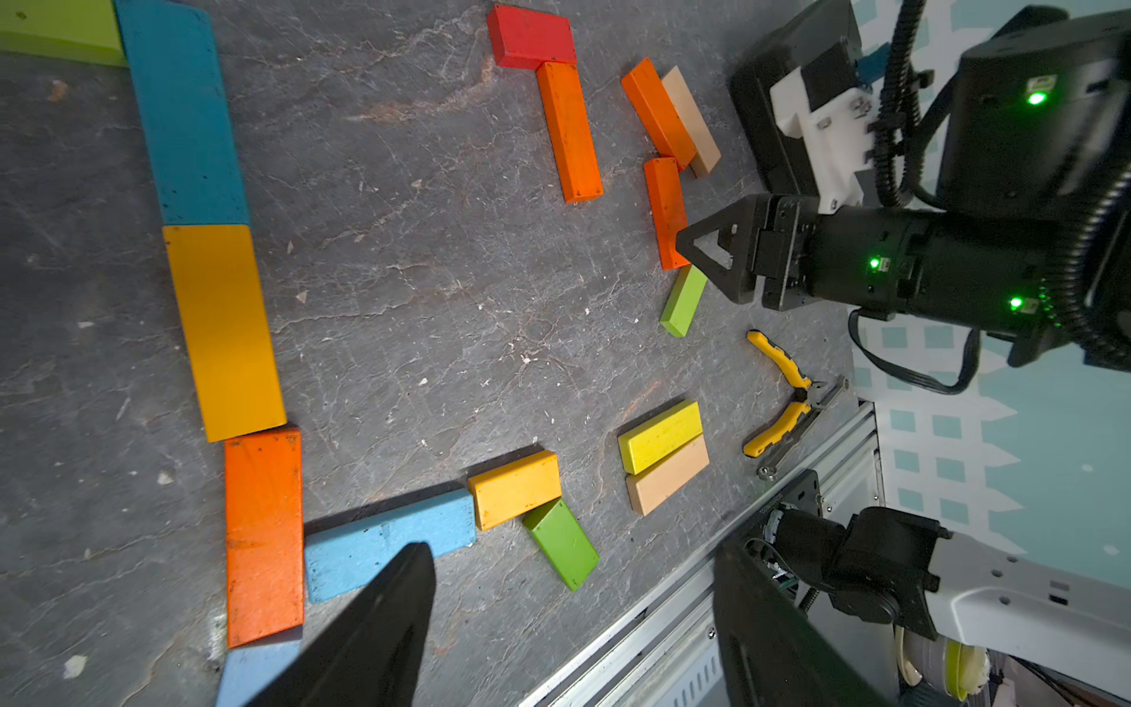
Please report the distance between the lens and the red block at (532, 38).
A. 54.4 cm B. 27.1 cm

B. 27.1 cm

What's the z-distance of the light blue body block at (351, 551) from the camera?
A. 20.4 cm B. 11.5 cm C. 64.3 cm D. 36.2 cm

A. 20.4 cm

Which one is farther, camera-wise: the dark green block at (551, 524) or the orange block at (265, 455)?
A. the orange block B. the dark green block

B. the dark green block

